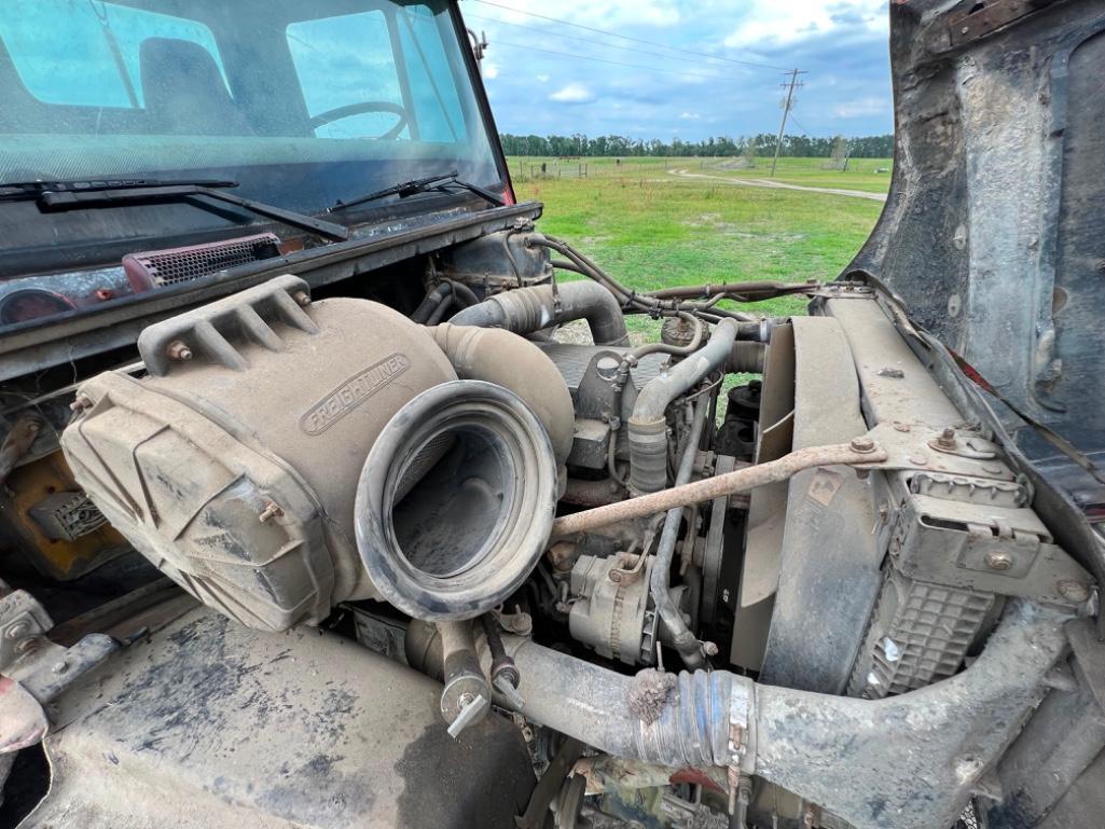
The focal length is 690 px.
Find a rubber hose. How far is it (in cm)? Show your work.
Position in the image: (553, 311)
Opposite edges: (457, 313), (623, 315)
Size in the image = √((623 − 457)² + (315 − 313)²) = 166 px
True size ≈ 36.8 cm
Depth = focal length × true size / size in the image = 690 × 36.8 / 166 = 153.0 cm
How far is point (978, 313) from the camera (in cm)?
119.6
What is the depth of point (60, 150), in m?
1.025
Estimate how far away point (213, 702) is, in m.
0.907
